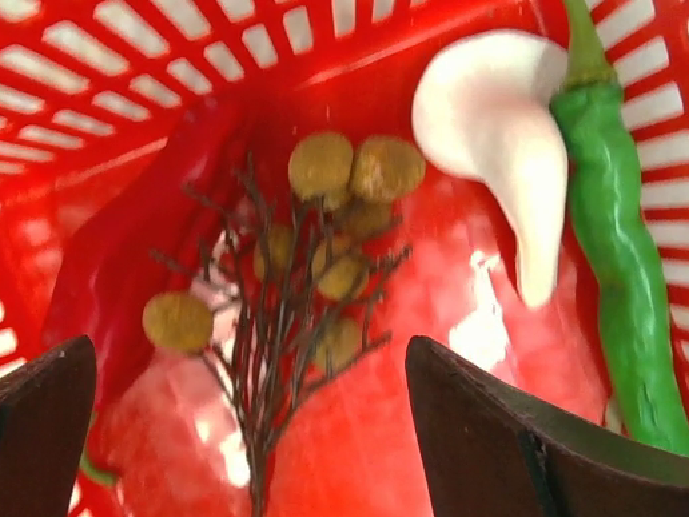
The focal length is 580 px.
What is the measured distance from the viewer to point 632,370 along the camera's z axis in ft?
0.747

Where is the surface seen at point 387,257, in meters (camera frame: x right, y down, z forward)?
(0.017, -0.001, 0.237)

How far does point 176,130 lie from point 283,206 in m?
0.051

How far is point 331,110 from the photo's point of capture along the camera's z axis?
0.236 metres

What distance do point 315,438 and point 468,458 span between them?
6.29 inches

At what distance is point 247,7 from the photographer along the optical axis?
163 millimetres

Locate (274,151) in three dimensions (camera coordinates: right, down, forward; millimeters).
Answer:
(-29, -44, 236)

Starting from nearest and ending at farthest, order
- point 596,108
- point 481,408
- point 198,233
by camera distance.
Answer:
1. point 481,408
2. point 596,108
3. point 198,233

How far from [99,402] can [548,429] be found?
19.0 centimetres

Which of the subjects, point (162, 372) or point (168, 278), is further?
point (162, 372)

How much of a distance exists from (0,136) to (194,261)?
0.083 meters

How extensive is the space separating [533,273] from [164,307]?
137 millimetres

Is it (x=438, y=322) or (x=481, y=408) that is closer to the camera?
(x=481, y=408)

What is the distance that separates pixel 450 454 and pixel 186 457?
7.04 inches

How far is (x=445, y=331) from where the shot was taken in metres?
0.250

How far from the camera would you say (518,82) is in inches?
8.44

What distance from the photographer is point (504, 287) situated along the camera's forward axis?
24.7 centimetres

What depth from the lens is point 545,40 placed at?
218 mm

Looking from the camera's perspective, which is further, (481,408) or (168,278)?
(168,278)

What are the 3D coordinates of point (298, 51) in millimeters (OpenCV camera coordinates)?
(-17, -75, 210)

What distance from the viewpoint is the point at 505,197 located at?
214mm

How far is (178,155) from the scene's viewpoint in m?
0.212

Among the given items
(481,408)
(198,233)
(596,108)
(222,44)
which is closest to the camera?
(481,408)
